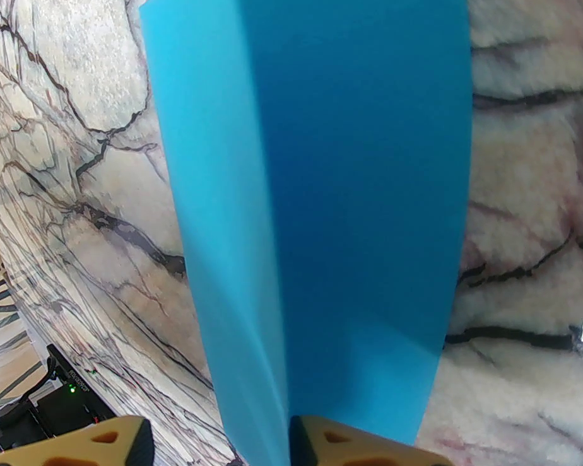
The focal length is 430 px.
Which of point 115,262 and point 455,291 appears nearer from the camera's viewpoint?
point 455,291

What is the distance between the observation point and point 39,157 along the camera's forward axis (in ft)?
0.762

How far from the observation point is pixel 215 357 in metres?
0.173

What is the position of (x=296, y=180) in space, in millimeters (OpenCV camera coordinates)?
(1, -12, 96)

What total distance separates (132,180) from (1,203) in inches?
12.75

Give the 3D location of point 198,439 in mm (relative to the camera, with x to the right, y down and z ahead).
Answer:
(-57, 138, 253)

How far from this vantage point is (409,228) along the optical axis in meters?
0.090

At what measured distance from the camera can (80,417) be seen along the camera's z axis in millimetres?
440

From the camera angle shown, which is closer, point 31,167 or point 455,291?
point 455,291

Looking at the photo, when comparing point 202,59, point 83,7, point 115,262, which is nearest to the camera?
point 202,59

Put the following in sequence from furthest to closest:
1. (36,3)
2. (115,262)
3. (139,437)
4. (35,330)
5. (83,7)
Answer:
(35,330)
(115,262)
(36,3)
(83,7)
(139,437)

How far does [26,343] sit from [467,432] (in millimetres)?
834

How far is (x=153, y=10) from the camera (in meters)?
0.113

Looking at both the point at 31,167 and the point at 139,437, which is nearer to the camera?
the point at 139,437

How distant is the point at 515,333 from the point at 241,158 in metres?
0.080

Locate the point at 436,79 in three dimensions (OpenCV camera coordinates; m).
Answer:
(0.029, -0.029, 0.074)

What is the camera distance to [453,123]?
0.249ft

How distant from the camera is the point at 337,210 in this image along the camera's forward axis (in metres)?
0.095

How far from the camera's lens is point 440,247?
89 millimetres

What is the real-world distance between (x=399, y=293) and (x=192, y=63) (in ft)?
0.264

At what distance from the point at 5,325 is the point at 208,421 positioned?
2.108 feet

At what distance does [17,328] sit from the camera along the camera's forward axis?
670 millimetres

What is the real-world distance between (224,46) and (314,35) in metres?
0.025
